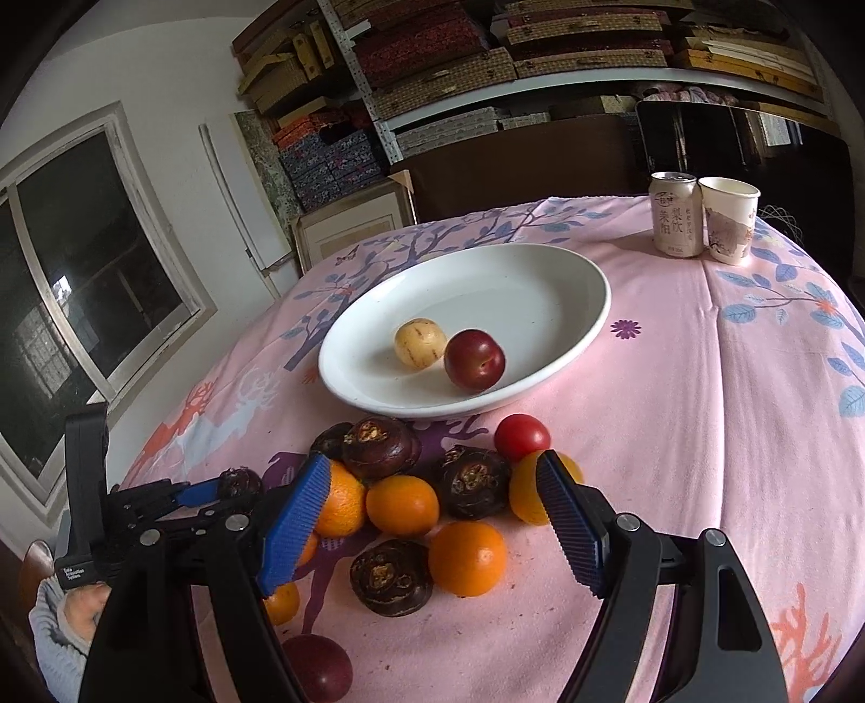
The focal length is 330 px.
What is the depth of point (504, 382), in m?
0.231
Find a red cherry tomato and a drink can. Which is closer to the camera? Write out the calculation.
Red cherry tomato: at (520, 435), depth ≈ 17.3 cm
Drink can: at (674, 193), depth ≈ 24.0 cm
Comparison: 17.3 < 24.0
Closer to the camera: red cherry tomato
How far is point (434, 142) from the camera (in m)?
1.061
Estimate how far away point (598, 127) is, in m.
0.769
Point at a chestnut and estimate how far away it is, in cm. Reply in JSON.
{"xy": [392, 579], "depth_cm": 13.4}
